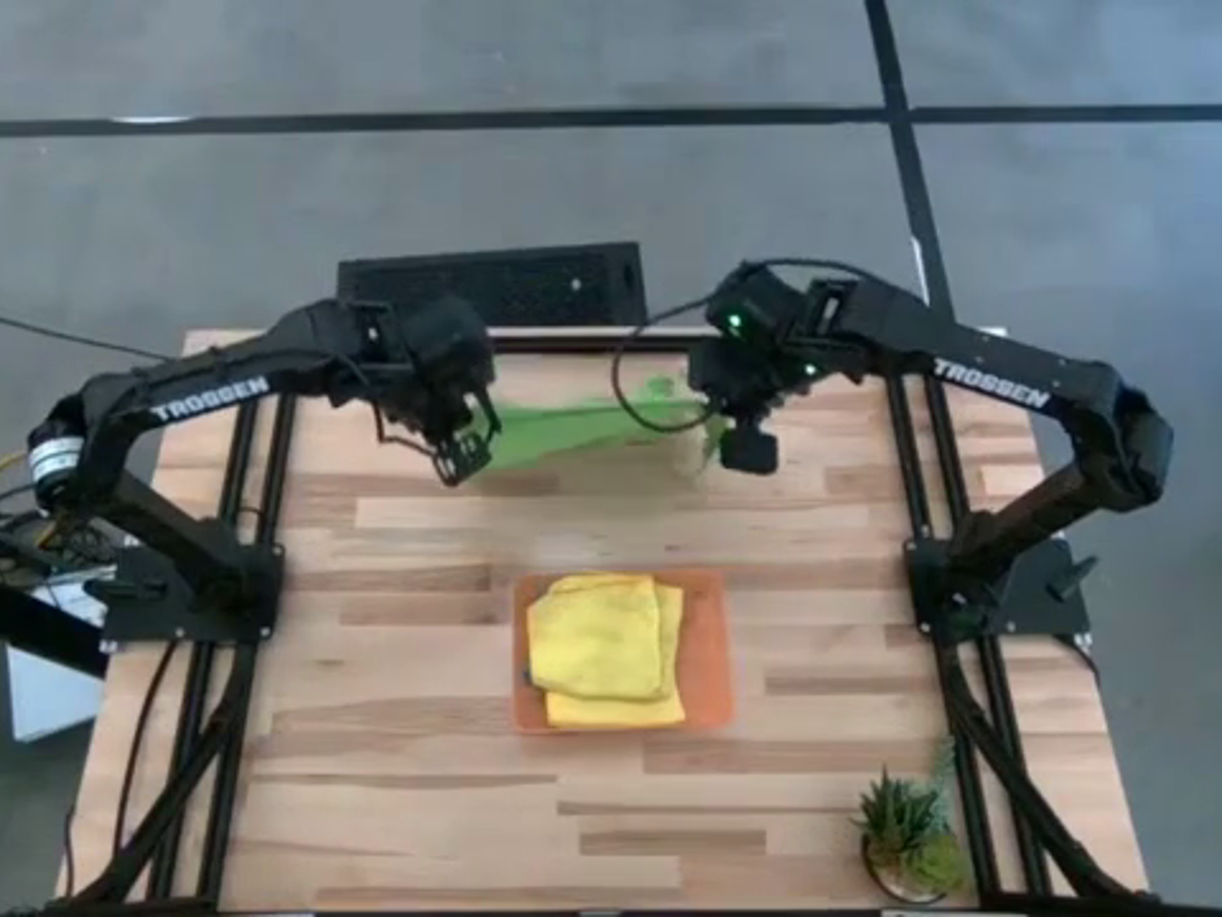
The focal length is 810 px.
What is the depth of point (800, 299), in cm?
72.2
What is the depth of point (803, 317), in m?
0.715
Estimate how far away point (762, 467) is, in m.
0.822
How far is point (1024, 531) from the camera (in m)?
0.825
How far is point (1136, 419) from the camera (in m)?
0.682
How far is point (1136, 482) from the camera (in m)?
0.668
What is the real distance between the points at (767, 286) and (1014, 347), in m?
0.206
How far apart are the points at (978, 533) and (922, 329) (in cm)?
32.8
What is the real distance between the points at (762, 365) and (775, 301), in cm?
8.5
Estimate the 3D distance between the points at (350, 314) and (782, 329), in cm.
37.8
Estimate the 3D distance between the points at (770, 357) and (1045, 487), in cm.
29.7
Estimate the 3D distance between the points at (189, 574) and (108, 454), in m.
0.265
